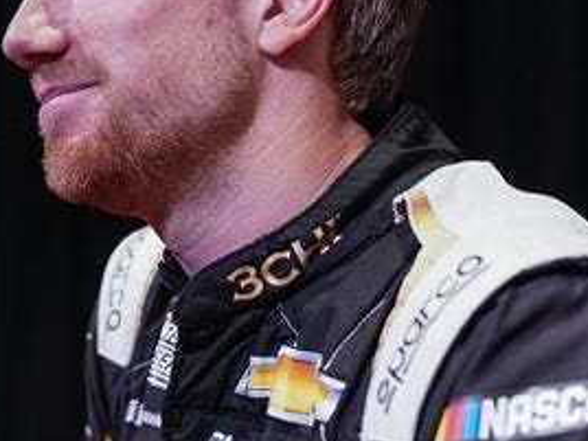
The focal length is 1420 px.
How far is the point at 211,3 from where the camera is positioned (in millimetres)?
1142

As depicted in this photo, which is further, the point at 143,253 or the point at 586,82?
the point at 586,82

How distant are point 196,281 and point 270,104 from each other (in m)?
0.16

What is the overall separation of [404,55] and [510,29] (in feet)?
4.97

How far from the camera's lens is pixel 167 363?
3.80 ft

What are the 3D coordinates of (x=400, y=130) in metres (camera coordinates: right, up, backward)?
(0.08, 0.07, -1.14)

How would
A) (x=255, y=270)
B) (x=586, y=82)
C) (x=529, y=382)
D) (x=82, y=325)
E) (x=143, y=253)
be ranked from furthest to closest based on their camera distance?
1. (x=82, y=325)
2. (x=586, y=82)
3. (x=143, y=253)
4. (x=255, y=270)
5. (x=529, y=382)

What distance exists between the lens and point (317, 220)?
1096mm

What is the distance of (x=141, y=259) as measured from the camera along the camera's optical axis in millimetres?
1326

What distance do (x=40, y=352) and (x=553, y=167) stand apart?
237cm

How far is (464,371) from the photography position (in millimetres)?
872

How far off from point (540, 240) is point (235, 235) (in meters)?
0.34

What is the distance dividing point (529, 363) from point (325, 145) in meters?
0.38

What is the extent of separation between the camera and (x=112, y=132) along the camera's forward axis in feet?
3.76

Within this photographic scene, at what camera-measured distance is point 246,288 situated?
1092 millimetres

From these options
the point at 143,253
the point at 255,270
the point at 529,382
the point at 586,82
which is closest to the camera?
the point at 529,382

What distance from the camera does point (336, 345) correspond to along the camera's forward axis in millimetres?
1013

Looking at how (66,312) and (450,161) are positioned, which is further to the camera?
(66,312)

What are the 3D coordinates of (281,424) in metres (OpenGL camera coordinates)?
(-0.01, -0.15, -1.03)

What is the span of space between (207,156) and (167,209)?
61 mm

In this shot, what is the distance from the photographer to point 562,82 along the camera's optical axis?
253 centimetres

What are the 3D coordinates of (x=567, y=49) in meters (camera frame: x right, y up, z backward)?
(0.47, 0.30, -2.52)

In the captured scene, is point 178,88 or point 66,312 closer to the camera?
point 178,88
